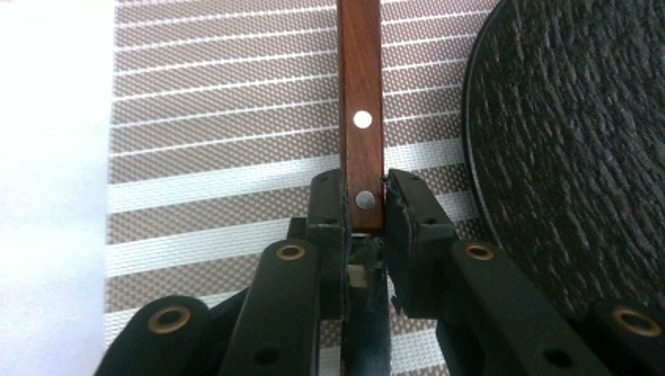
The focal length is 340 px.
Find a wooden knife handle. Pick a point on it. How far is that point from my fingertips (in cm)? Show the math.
Where the fingertips would meet: at (361, 210), depth ≈ 11.4 cm
Wooden knife handle: at (361, 107), depth ≈ 9.6 cm
Ahead = object depth − fingertip depth = 9.6 − 11.4 = -1.8 cm
Right of the fingertips ≈ -0.1 cm
Down from the fingertips ≈ -3.0 cm
Straight-line distance = √(ahead² + right² + down²) = √((-1.8)² + (-0.1)² + (-3.0)²) = 3.5 cm
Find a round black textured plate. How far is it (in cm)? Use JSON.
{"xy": [563, 113], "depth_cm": 12.9}
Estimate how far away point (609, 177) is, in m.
0.12
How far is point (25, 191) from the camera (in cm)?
12.2
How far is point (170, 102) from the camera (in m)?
0.14
